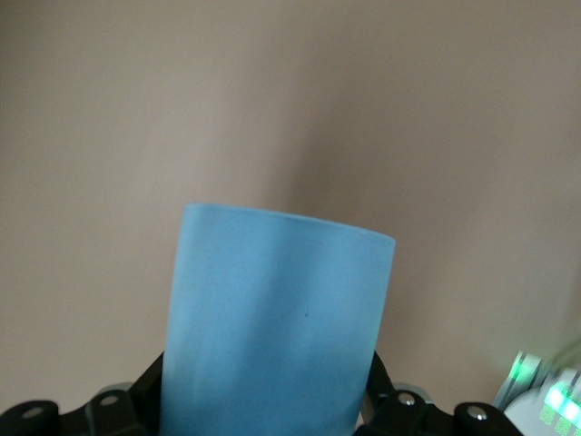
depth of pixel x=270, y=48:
433 millimeters.
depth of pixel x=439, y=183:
496 millimeters.
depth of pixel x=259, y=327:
100 millimeters.
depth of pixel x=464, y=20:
462 millimeters.
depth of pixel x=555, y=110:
502 millimeters.
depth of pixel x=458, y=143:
489 millimeters.
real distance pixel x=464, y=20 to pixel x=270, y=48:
261 millimeters.
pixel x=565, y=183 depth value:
523 millimeters.
